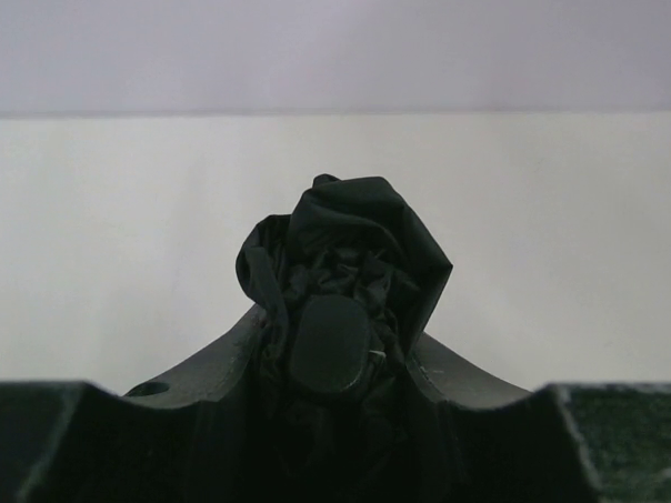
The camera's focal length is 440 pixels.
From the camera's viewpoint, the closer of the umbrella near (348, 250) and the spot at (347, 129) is the umbrella near (348, 250).
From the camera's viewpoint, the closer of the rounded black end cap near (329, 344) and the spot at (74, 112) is the rounded black end cap near (329, 344).
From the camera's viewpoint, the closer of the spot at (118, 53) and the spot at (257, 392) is the spot at (257, 392).
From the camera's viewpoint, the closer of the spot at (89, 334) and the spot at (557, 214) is the spot at (89, 334).
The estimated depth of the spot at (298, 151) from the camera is 54.3 centimeters.
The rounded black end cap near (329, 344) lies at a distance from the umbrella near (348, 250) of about 2.5 centimeters.
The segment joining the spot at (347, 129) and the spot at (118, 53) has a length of 28.7 centimeters.
